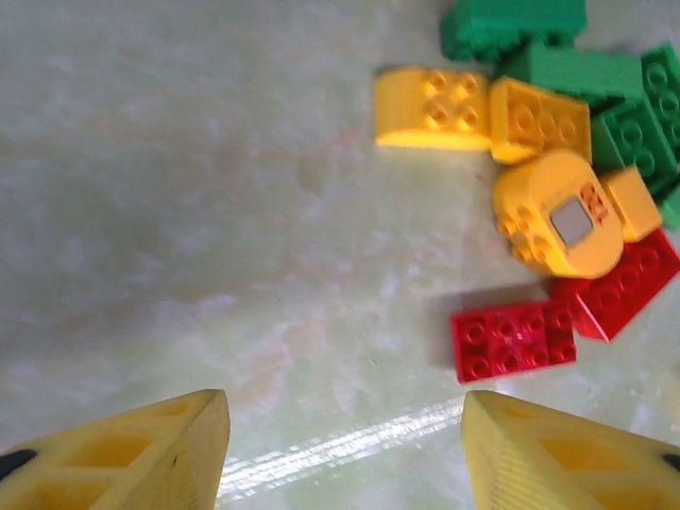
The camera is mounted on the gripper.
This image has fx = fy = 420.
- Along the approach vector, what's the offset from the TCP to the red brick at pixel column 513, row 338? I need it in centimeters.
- Roughly 8.7 cm.
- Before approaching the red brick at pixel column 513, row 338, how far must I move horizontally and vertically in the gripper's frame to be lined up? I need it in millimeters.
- 80 mm to the right and 59 mm down.
